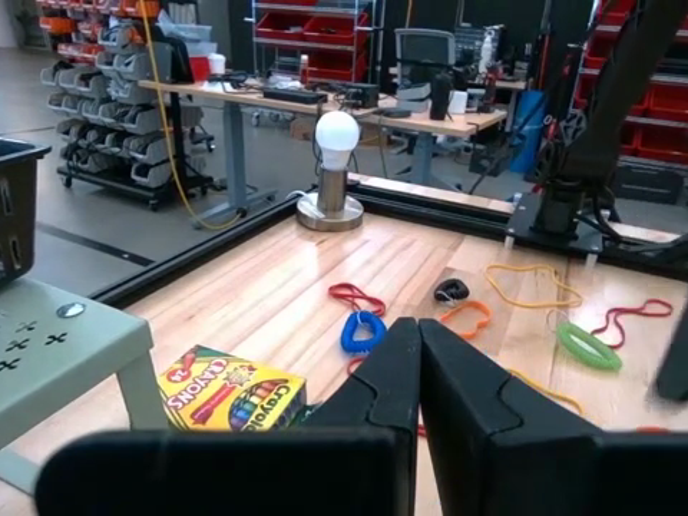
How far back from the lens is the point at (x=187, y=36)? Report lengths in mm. 2477
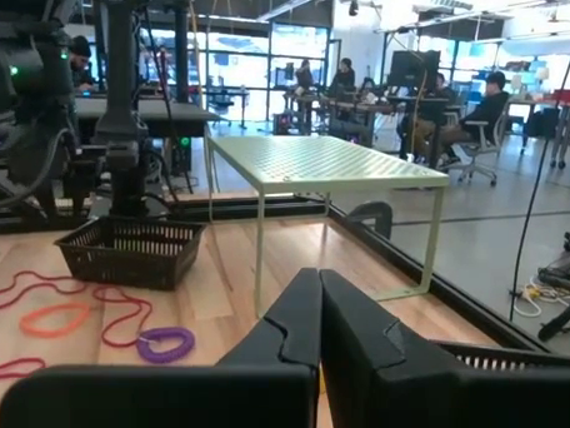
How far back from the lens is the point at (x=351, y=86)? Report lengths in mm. 4697
